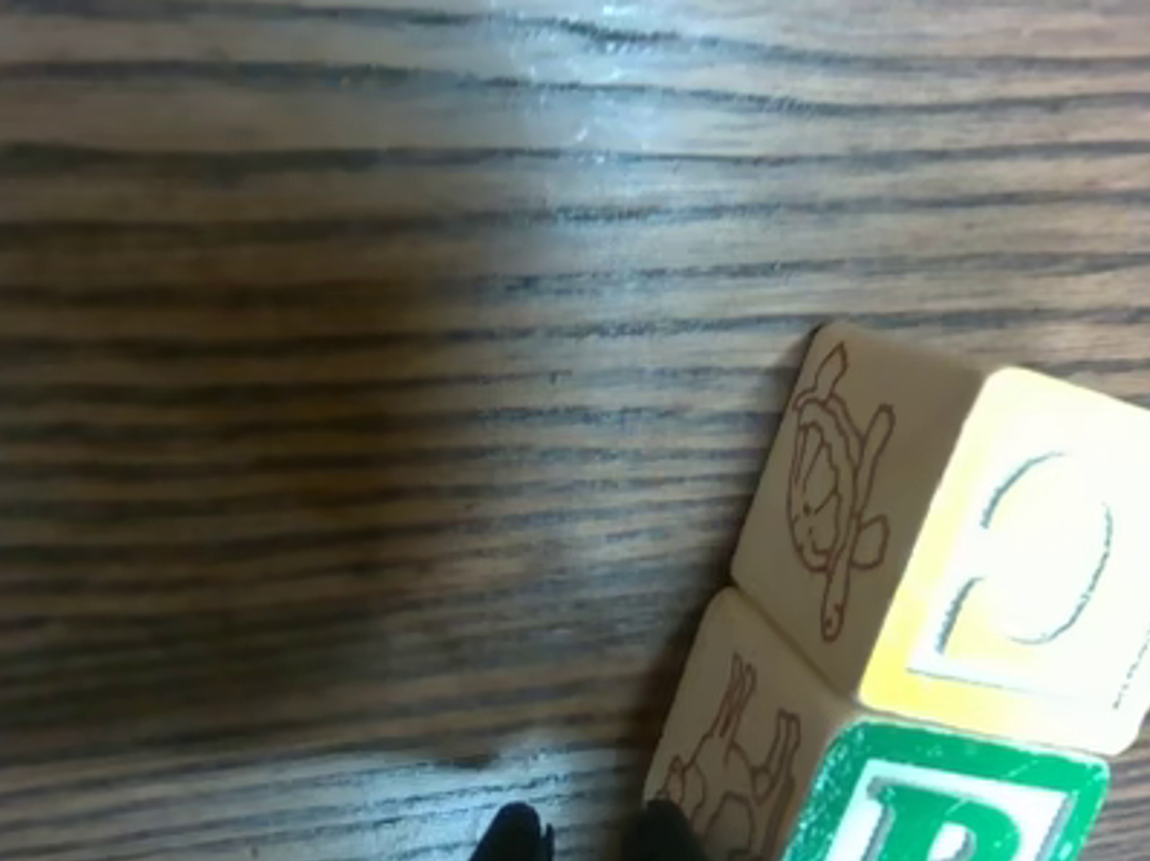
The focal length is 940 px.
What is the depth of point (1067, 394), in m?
0.07
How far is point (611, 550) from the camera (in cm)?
10.2
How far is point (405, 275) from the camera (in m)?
0.09
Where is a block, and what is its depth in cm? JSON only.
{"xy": [989, 533], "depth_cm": 7.5}
